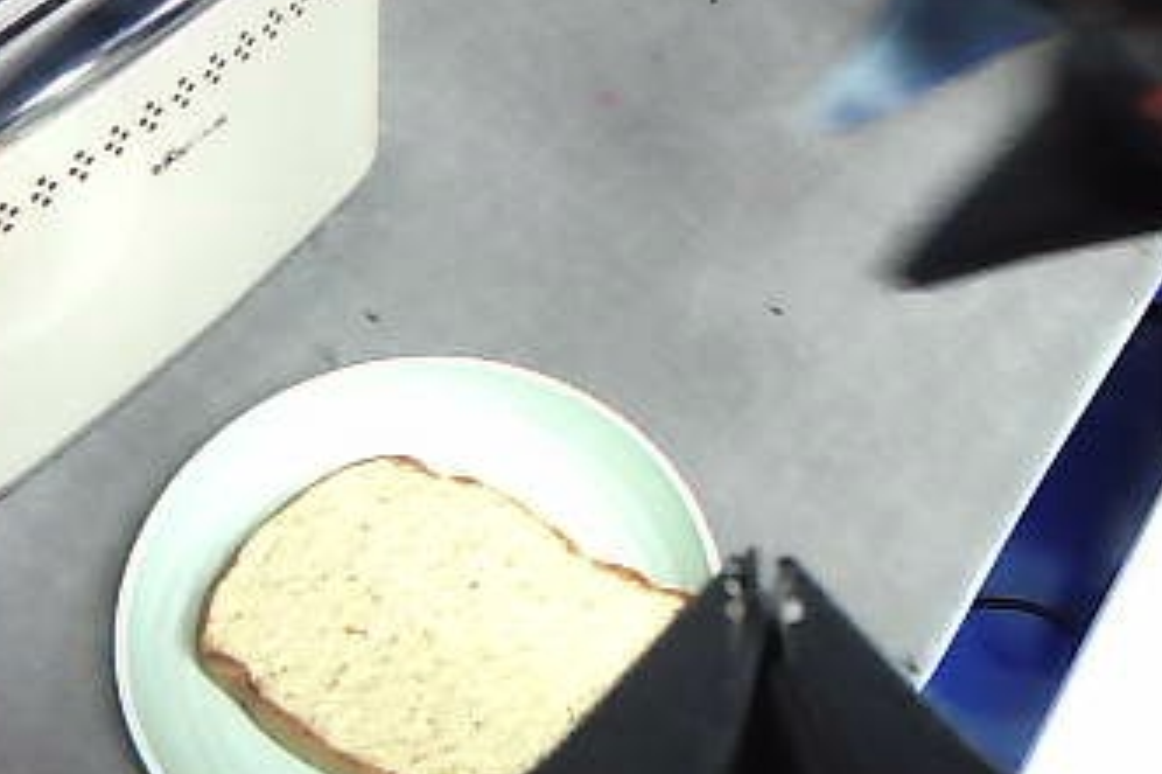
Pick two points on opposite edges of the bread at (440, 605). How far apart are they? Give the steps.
True span ~ 11.0 cm
Opposite edges: (326, 772), (514, 498)
Span in the image = sqrt((514 - 326)**2 + (772 - 498)**2) = 332 px
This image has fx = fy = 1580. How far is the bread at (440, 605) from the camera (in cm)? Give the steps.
Distance = focal length * true span / span in the image = 1580 * 11.0 / 332 = 52.3 cm
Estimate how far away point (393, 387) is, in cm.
59.0
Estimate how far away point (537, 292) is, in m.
0.65
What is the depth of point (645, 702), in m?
0.10
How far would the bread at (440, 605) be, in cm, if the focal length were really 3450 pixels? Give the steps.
Distance = focal length * true span / span in the image = 3450 * 11.0 / 332 = 114.3 cm
